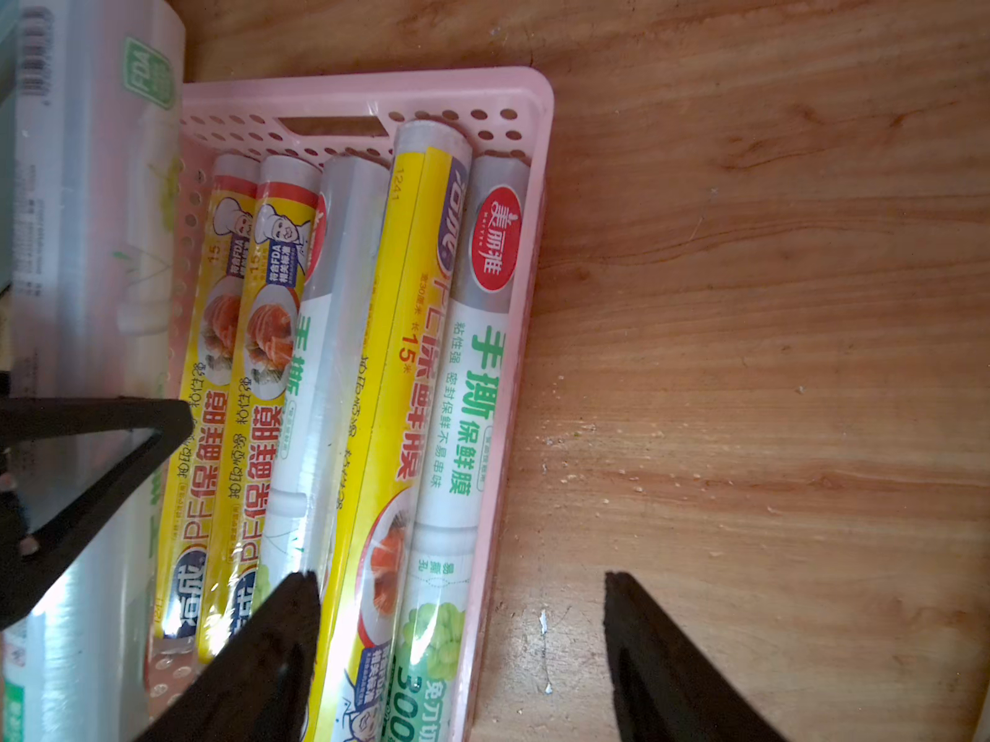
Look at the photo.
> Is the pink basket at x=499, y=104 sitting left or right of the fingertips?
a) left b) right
b
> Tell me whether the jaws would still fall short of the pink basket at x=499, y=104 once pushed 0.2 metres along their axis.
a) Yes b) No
b
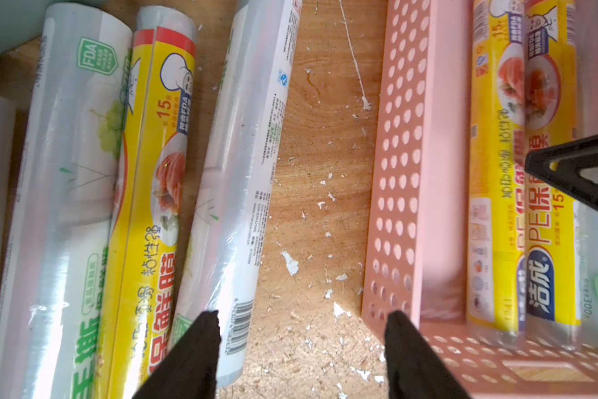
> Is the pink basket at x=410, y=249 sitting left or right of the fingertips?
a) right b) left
a
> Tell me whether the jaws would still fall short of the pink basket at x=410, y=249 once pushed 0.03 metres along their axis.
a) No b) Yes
b
